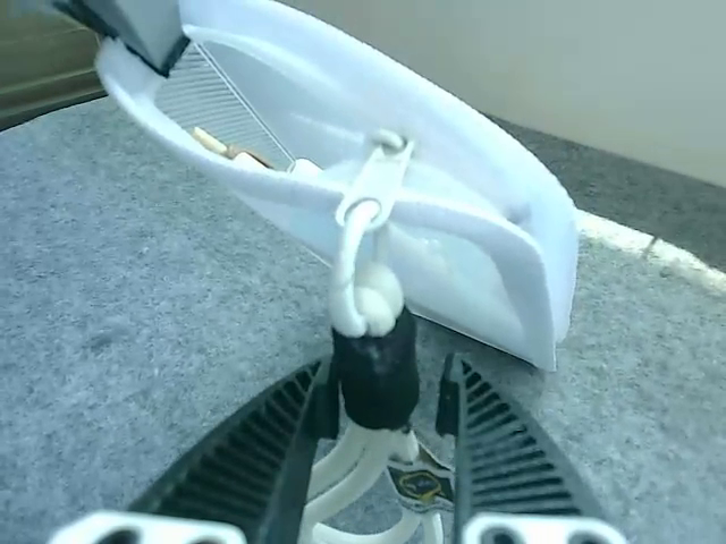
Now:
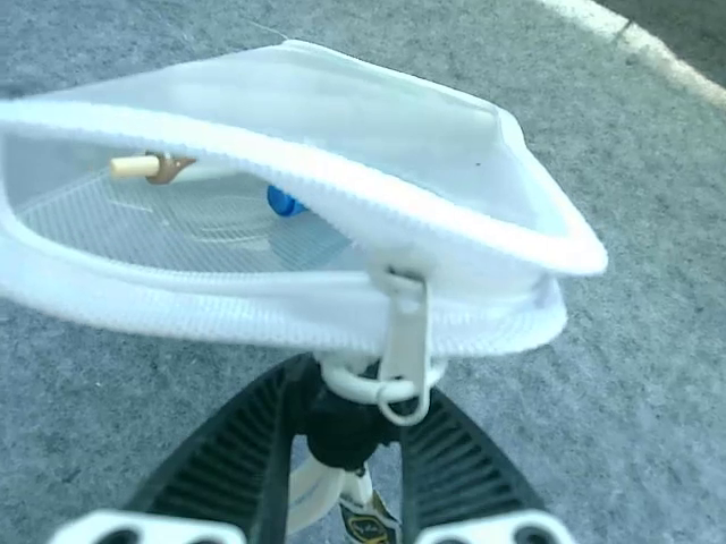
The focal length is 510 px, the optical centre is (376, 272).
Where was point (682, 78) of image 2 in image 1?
[719, 285]
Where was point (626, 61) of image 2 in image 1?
[660, 274]
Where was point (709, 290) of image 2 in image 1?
out of view
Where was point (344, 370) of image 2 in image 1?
moved
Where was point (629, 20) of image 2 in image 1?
[653, 237]
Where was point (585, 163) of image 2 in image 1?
[642, 377]
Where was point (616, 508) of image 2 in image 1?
out of view
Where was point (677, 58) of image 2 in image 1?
[710, 267]
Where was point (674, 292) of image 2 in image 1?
out of view
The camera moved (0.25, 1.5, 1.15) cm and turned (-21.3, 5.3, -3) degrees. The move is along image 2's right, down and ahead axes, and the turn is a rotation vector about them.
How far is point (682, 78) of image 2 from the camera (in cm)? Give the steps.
Match in image 1: (719, 285)
Lens distortion: small
With the camera's turn undone = (719, 285) rotated by (21.3, -5.3, 3) degrees = (674, 110)
Parallax in y = 110 - 78 = 32 px
Pixels from centre = 110 - 272 = -162 px
Depth = (focal length * move down - pixels from centre * move ahead) / parallax = (510 * 1.5 - (-162) * 1.15) / 32 = (765 - (-186.3)) / 32 = 951.3 / 32 = 29.7 cm
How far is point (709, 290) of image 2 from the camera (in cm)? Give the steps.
Match in image 1: out of view, so can't triangulate
Depth by eye: about 23.5 cm
